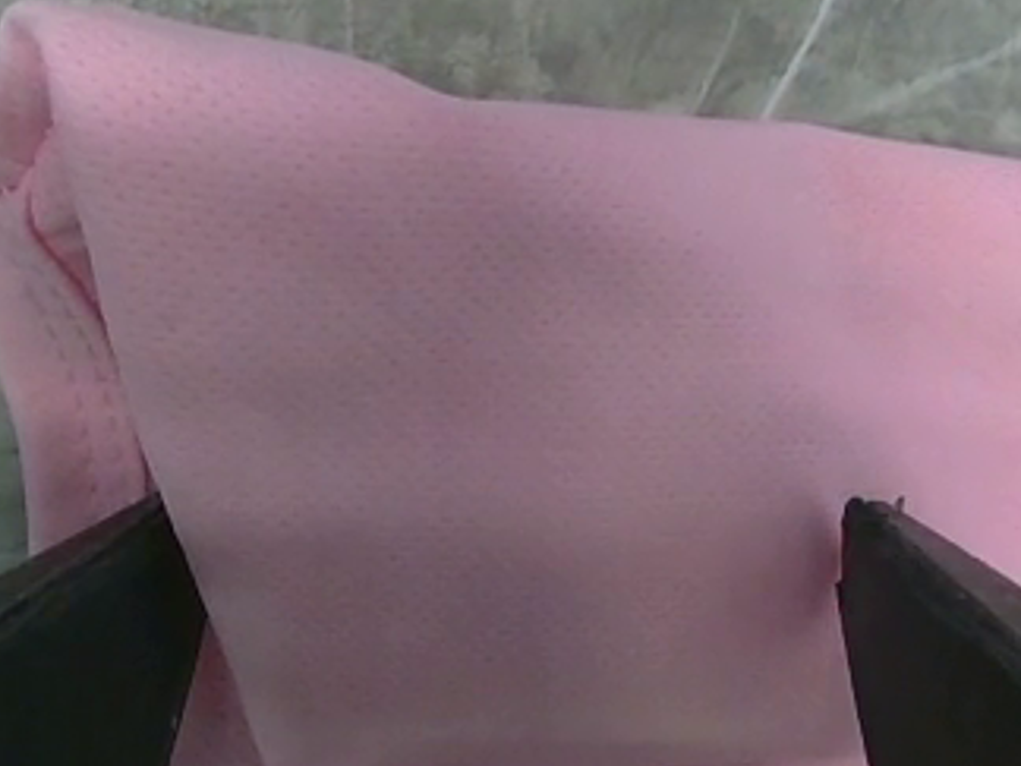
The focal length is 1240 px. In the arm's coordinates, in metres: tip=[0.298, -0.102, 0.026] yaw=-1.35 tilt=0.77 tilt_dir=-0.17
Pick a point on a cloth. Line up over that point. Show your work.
Cloth: pixel (505, 398)
Spot straight below the gripper: (520, 520)
Gap right in the picture ~ -0.004 m
Gap up in the picture ~ 0.016 m
Picture right, in the arm's axes = (cos(yaw), sin(yaw)) = (cos(-1.35), sin(-1.35)) = (0.219, -0.976)
Picture up, in the arm's axes = (-sin(yaw), cos(yaw)) = (0.976, 0.219)
Move = gap right * picture right + gap up * picture up = -0.004 * (0.219, -0.976) + 0.016 * (0.976, 0.219) = (0.015, 0.007) m
New position = tip + move = (0.298, -0.102) + (0.015, 0.007) = (0.313, -0.095) m
Length of the move = sqrt(0.015**2 + 0.007**2) = 0.017 m
Already lined up (within 0.02 m)? 0.017 < 0.02, so yes
